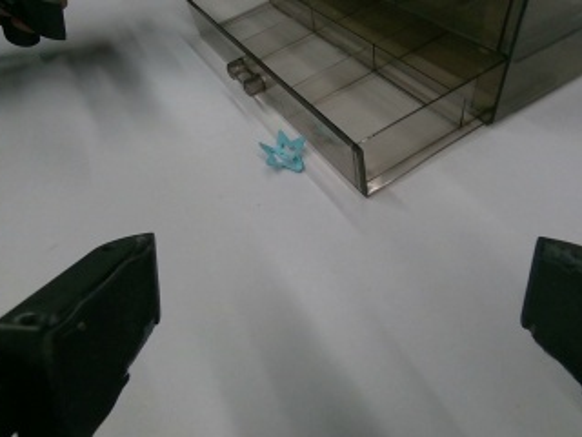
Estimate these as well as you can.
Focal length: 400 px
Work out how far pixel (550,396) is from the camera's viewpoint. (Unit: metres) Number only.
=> 0.125
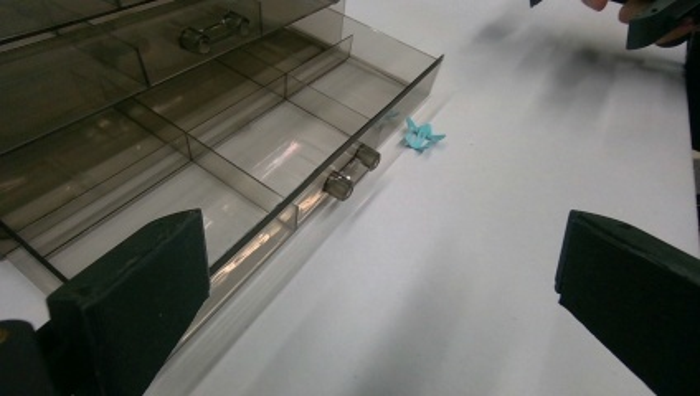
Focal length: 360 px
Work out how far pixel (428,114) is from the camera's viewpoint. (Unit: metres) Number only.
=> 0.235
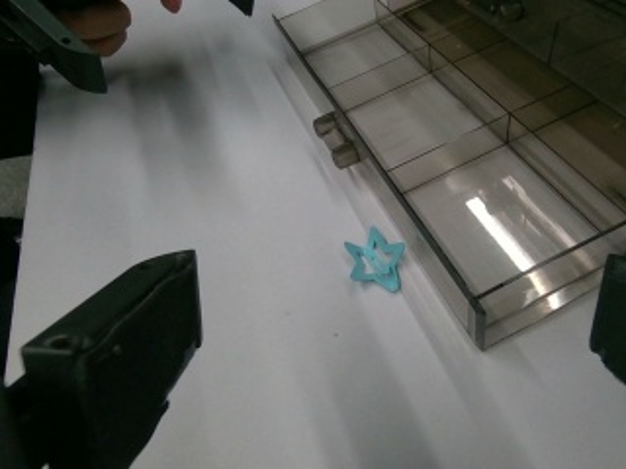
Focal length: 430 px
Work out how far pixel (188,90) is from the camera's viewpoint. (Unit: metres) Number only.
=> 0.291
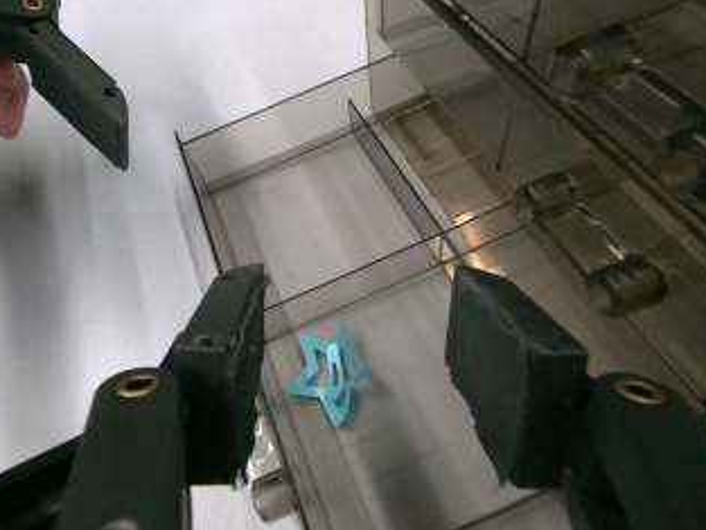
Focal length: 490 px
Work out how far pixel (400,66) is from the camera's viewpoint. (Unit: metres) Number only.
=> 0.187
